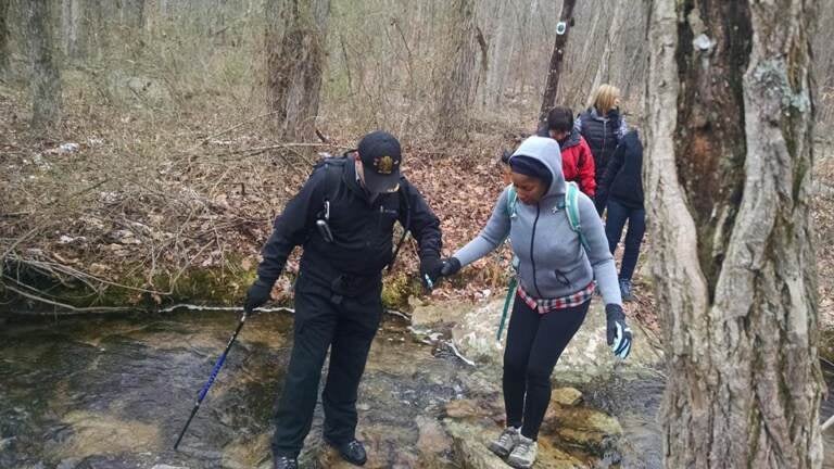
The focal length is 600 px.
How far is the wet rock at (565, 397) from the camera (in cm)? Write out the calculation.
Opposite edges: (551, 396), (582, 396)
Actual size ≈ 28.1 cm
Size in the image = 582 - 551 = 31 px
Distance = focal length * actual size / size in the image = 600 * 28.1 / 31 = 543.9 cm
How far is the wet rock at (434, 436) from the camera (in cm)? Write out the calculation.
Opposite edges: (428, 416), (428, 453)
Actual size ≈ 28.7 cm
Size in the image = 453 - 416 = 37 px
Distance = focal length * actual size / size in the image = 600 * 28.7 / 37 = 465.4 cm
